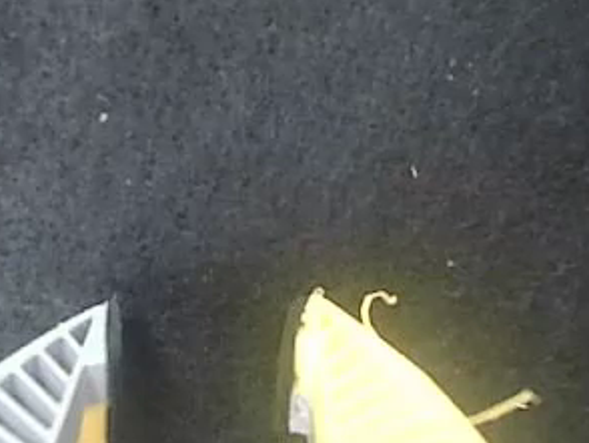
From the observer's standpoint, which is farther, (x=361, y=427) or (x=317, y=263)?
(x=317, y=263)

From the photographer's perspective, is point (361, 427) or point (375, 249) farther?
point (375, 249)

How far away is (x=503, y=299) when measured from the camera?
0.401 feet

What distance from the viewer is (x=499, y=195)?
0.12 metres

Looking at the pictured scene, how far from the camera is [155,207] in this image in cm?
11.6

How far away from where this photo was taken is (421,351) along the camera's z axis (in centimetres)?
12.2

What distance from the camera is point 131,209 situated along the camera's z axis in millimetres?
116

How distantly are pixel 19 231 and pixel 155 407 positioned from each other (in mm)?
30

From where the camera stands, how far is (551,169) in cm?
12.0

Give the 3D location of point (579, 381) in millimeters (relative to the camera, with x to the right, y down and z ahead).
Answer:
(37, 21, 125)

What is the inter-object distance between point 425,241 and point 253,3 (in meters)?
0.04

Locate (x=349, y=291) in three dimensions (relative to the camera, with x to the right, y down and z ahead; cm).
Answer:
(0.7, 0.9, 12.0)

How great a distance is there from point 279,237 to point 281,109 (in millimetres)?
17

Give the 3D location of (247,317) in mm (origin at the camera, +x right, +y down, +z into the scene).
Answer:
(-6, 13, 120)

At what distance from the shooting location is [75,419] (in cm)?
10.2

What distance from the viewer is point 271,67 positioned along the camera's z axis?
0.12m

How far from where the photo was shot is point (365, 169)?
0.12m

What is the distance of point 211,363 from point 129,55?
0.04 meters

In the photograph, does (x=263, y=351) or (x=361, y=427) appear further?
(x=263, y=351)

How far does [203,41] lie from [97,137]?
18 millimetres
